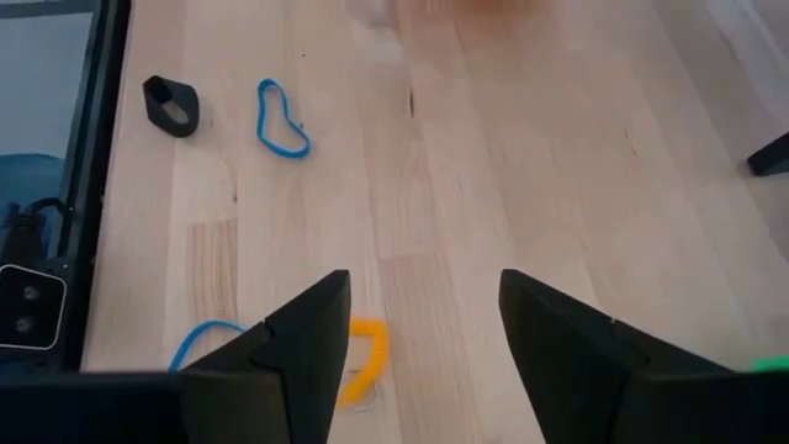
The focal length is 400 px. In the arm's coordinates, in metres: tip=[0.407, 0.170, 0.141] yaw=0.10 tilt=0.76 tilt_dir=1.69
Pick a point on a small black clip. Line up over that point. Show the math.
Small black clip: at (171, 104)
Where the gripper would land: (412, 345)
Offset right in the picture ≈ -0.177 m
Offset up in the picture ≈ 0.168 m
Picture right, in the arm's axes = (cos(yaw), sin(yaw)) = (cos(0.10), sin(0.10)) = (0.995, 0.100)
Picture up, in the arm's axes = (-sin(yaw), cos(yaw)) = (-0.100, 0.995)
Move = offset right · picture right + offset up · picture up = -0.177 · (0.995, 0.100) + 0.168 · (-0.100, 0.995) = (-0.193, 0.149) m
Target = tip + move = (0.407, 0.170) + (-0.193, 0.149) = (0.214, 0.319) m
Length of the move = √((-0.193)² + 0.149²) = 0.244 m
Lined up already (within 0.02 m)? 0.244 ≥ 0.02, so no
